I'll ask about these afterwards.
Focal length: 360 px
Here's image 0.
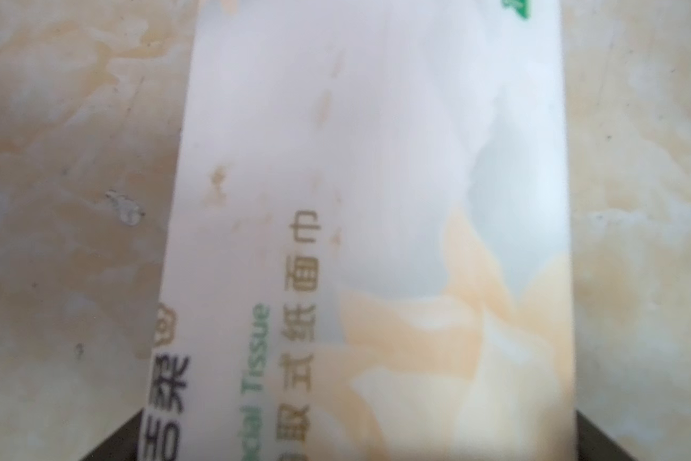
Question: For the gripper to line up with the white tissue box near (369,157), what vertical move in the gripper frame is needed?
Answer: The white tissue box near (369,157) is 0.06 m up.

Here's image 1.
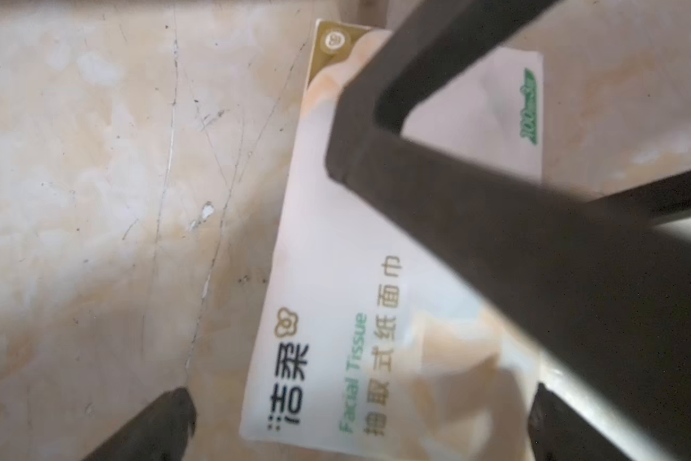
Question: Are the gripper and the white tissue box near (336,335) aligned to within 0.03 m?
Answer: Yes

